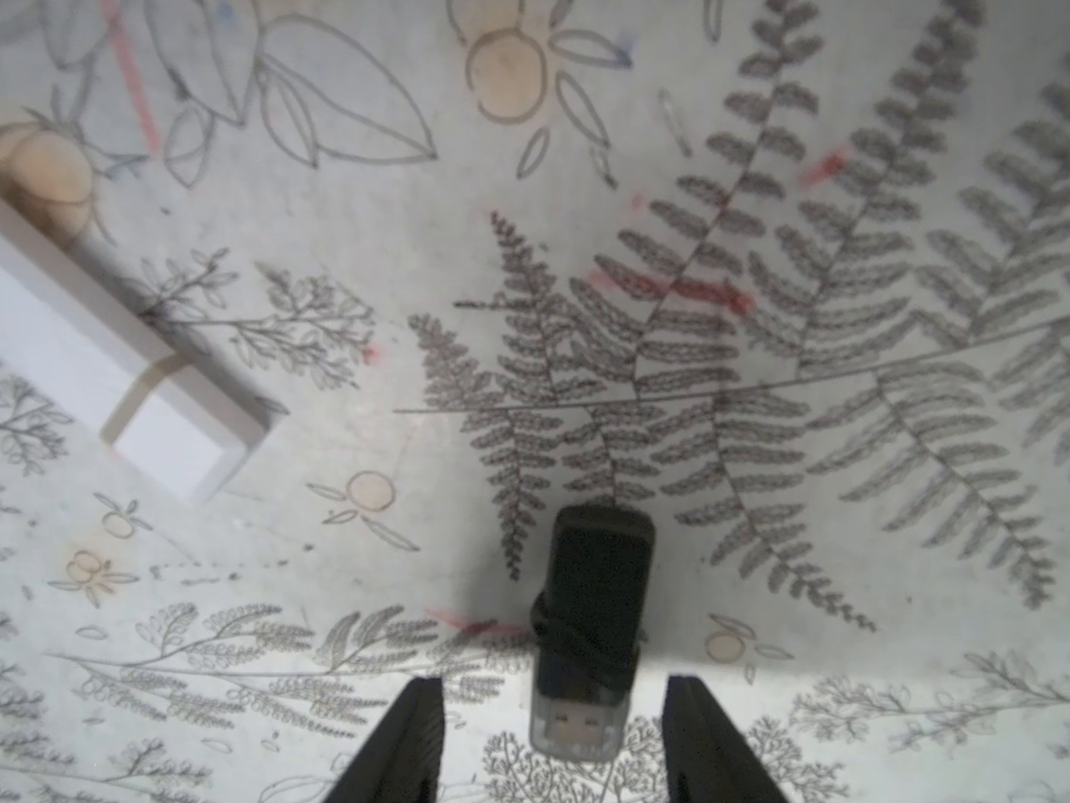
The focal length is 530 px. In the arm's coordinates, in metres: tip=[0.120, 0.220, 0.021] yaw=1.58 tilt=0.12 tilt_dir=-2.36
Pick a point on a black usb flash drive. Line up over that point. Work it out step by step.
Black usb flash drive: at (593, 587)
Spot straight below the gripper: (558, 681)
Error right in the picture ≈ 0.006 m
Error up in the picture ≈ 0.020 m
Picture right, in the arm's axes = (cos(yaw), sin(yaw)) = (cos(1.58), sin(1.58)) = (-0.009, 1.000)
Picture up, in the arm's axes = (-sin(yaw), cos(yaw)) = (-1.000, -0.009)
Move = error right × picture right + error up × picture up = 0.006 × (-0.009, 1.000) + 0.020 × (-1.000, -0.009) = (-0.020, 0.006) m
Target = tip + move = (0.120, 0.220) + (-0.020, 0.006) = (0.100, 0.226) m
Length of the move = √((-0.020)² + 0.006²) = 0.021 m
Lined up before moving (within 0.02 m)? 0.021 ≥ 0.02, so no
